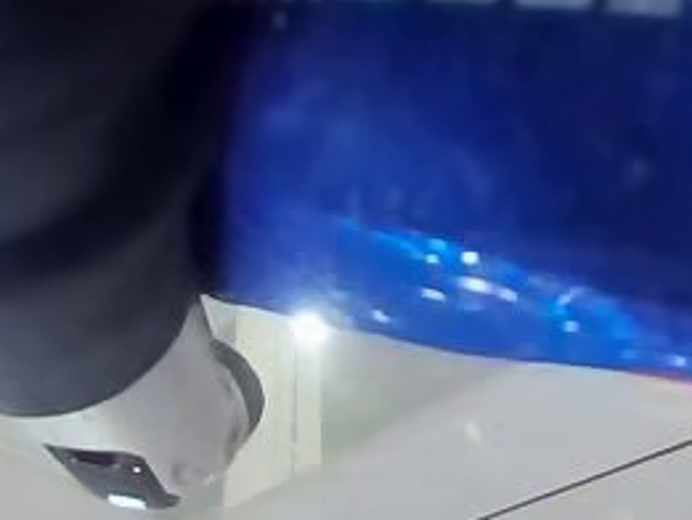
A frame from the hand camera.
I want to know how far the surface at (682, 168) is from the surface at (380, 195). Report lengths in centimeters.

Close to 2.5 cm.

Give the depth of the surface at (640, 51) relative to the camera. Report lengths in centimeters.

7.6 cm or so.

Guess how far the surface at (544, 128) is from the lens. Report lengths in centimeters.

The depth is 7.6 cm.

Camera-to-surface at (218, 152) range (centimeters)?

8.7 cm from the camera.

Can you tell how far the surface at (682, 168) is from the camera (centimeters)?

7.4 cm, roughly.

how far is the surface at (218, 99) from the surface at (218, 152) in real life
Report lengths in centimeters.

Straight line: 0.5 cm.

